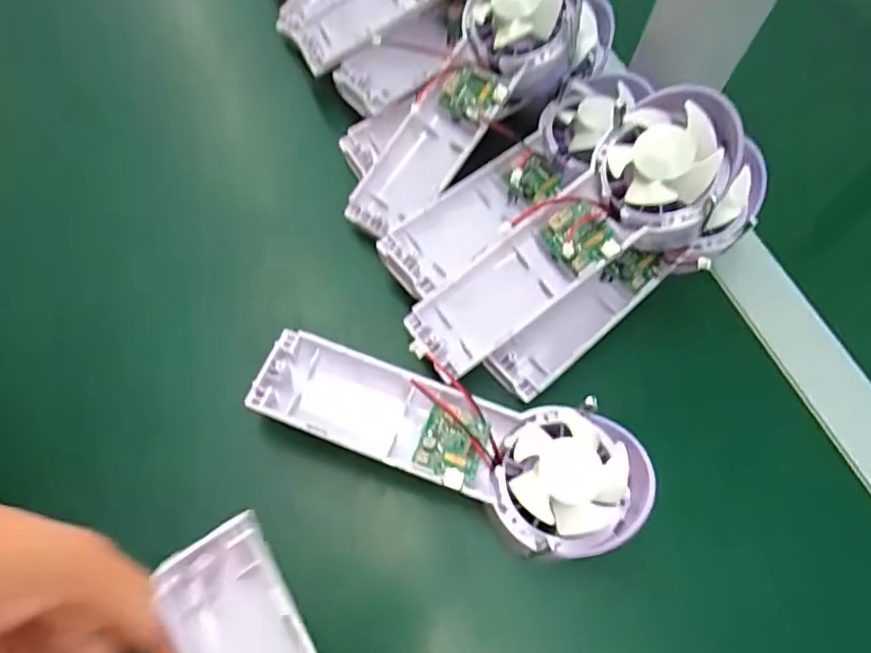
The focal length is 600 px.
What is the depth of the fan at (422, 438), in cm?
26.5
